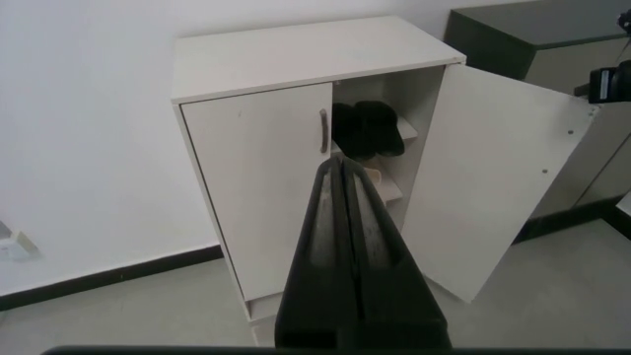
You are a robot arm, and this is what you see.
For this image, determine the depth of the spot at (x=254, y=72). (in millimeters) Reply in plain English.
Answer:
The spot at (x=254, y=72) is at a depth of 552mm.
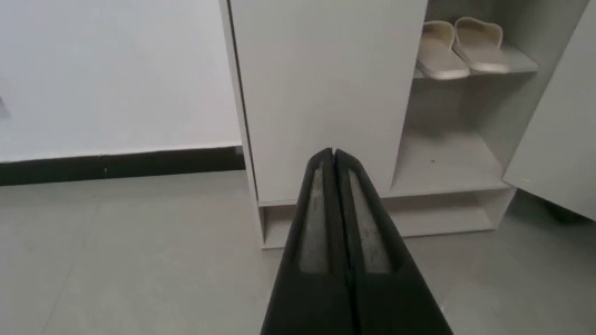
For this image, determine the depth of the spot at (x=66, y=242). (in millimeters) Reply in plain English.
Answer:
The spot at (x=66, y=242) is at a depth of 853mm.
